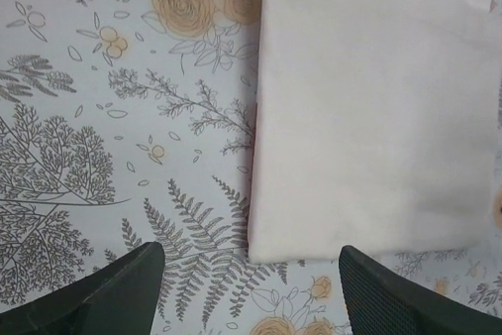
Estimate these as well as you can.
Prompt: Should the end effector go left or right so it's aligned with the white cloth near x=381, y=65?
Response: It's right for the white cloth near x=381, y=65.

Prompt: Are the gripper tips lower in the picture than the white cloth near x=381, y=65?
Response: Yes.

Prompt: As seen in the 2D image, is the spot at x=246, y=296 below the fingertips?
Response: Yes.

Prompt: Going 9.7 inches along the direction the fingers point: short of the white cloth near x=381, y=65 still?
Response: No.

